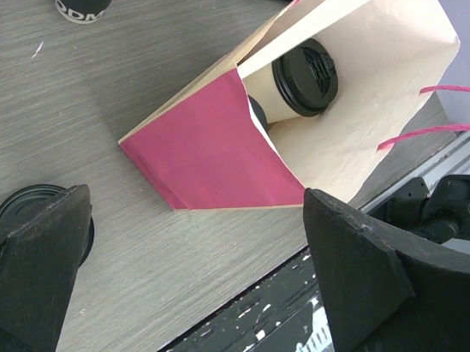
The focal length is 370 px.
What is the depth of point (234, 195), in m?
0.306
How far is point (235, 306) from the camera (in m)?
0.470
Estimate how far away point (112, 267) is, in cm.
41.8
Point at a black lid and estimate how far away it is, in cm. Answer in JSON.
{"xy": [304, 69], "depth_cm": 38.7}
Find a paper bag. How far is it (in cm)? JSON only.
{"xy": [213, 164], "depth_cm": 29.2}
